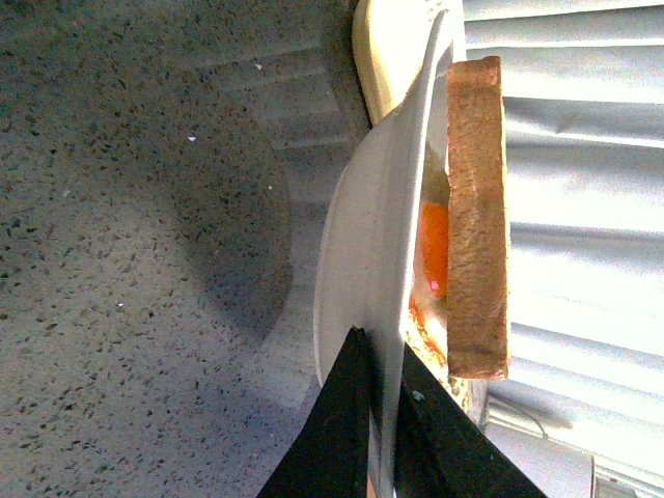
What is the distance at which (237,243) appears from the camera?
18.0 cm

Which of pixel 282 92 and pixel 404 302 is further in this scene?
pixel 282 92

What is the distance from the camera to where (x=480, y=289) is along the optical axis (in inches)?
4.92

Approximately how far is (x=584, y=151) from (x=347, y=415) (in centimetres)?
56.4

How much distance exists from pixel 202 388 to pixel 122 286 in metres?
0.060

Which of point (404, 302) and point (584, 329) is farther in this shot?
point (584, 329)

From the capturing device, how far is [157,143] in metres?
0.141

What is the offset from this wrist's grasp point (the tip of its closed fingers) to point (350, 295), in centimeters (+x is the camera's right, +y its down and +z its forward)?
(-0.4, -1.1, 0.2)

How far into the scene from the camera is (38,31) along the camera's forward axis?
0.107m

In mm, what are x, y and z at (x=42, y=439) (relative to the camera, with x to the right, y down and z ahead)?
(-84, 53, 118)

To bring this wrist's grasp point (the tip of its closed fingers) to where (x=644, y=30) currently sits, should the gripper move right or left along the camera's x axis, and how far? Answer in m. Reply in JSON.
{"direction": "right", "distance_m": 0.286}

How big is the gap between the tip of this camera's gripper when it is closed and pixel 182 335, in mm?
87

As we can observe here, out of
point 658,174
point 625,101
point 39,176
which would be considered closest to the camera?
point 39,176

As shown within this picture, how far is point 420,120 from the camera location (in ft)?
0.262

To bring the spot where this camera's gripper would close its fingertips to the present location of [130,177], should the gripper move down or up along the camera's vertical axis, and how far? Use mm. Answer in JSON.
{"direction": "up", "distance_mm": 46}

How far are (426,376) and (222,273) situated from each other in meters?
0.114

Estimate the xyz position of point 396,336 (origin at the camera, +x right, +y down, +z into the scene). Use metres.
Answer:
(0.012, 0.015, 0.078)

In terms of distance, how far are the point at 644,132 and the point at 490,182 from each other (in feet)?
1.533

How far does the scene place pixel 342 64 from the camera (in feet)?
0.822

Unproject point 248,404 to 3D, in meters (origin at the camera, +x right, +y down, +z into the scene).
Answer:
(-0.040, 0.073, 0.201)

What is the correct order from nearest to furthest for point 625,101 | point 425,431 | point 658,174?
point 425,431, point 625,101, point 658,174

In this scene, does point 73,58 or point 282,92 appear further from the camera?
point 282,92

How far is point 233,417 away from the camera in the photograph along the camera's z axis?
19.3 centimetres

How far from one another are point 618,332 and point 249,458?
0.741 m

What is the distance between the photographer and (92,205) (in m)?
0.123

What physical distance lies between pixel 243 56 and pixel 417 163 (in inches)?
5.03

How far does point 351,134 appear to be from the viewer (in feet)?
0.874
